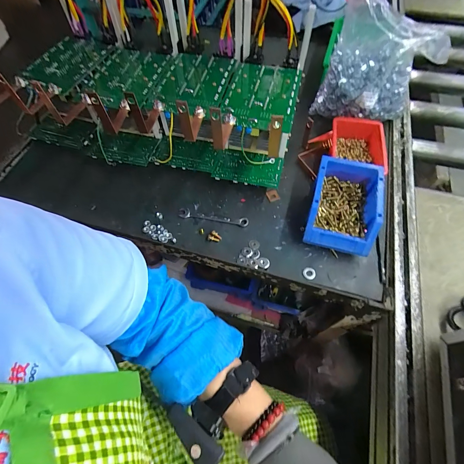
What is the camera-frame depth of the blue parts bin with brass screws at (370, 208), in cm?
47.7
